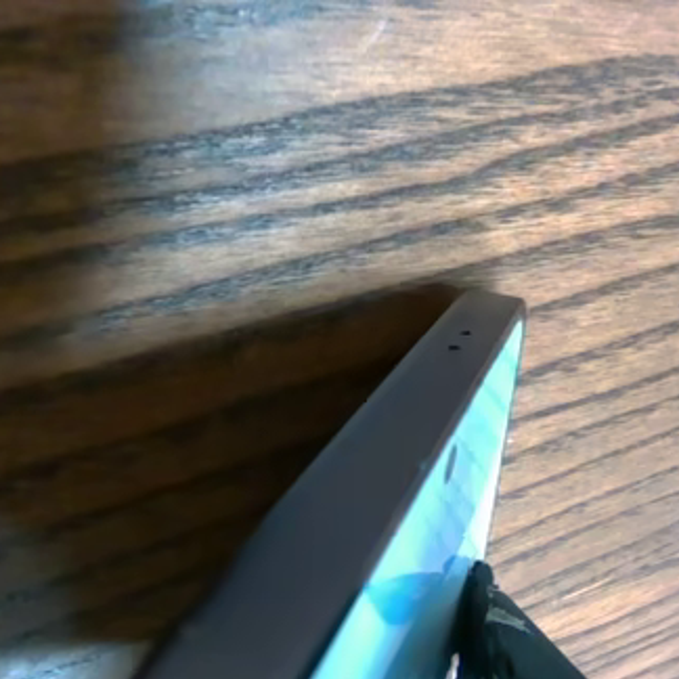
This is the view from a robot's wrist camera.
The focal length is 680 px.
Input: The gripper needs to line up with the phone near [388, 472]; what side-to-side move does that take, in cm?
Output: Right 0.3 cm.
